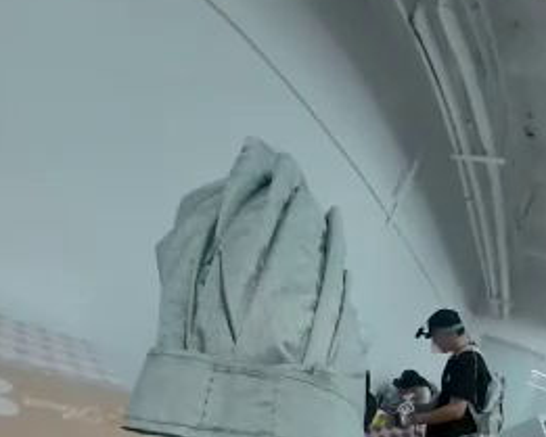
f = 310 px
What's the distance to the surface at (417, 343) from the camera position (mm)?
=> 2958 mm
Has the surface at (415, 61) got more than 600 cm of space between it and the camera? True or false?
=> False
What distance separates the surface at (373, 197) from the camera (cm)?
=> 213.0 cm
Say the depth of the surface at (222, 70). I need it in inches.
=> 52.5 in
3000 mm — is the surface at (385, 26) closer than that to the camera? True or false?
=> True
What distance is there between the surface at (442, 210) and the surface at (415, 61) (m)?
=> 1.375 m
